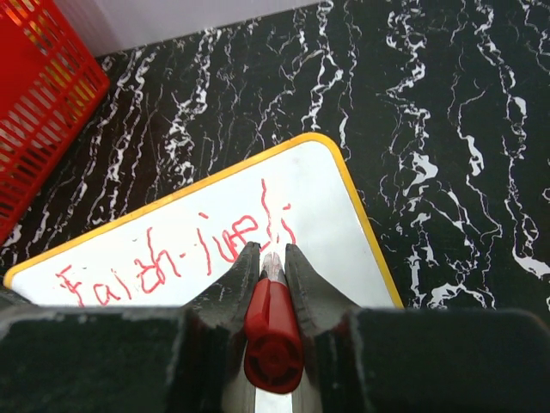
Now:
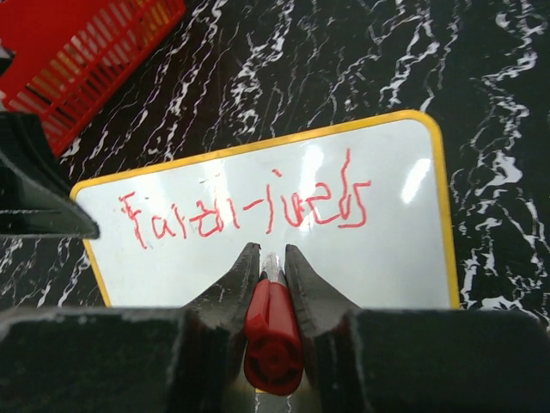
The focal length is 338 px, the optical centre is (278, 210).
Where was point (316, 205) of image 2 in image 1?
[247, 237]
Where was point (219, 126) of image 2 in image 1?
[159, 183]
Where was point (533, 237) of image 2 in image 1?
[460, 222]
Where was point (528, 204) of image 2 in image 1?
[449, 193]
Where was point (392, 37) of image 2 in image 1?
[302, 72]
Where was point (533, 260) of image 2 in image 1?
[465, 243]
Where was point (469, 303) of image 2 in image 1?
[420, 297]
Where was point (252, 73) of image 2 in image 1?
[182, 128]
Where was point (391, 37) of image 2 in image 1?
[301, 72]
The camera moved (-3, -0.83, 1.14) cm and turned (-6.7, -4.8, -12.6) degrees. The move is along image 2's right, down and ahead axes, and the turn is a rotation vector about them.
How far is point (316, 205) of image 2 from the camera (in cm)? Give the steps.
Match in image 1: (247, 237)
Lens distortion: small
Corrected for the turn = (247, 237) rotated by (6.7, 4.8, 12.6) degrees = (274, 193)
Disparity in x = 274 - 316 = -42 px
Pixels from centre = 274 - 278 = -4 px
Depth = (focal length · move right - pixels from centre · move ahead) / disparity = (338 · (-3) - (-4) · 1.14) / (-42) = (-1014 - (-4.56)) / (-42) = -1009.44 / (-42) = 24.0 cm
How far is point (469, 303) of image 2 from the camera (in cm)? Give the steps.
Match in image 1: (420, 297)
Lens distortion: small
Corrected for the turn = (420, 297) rotated by (6.7, 4.8, 12.6) degrees = (431, 291)
Disparity in x = 431 - 469 = -38 px
Pixels from centre = 431 - 278 = 153 px
Depth = (focal length · move right - pixels from centre · move ahead) / disparity = (338 · (-3) - 153 · 1.14) / (-38) = (-1014 - 174.42) / (-38) = -1188.42 / (-38) = 31.3 cm
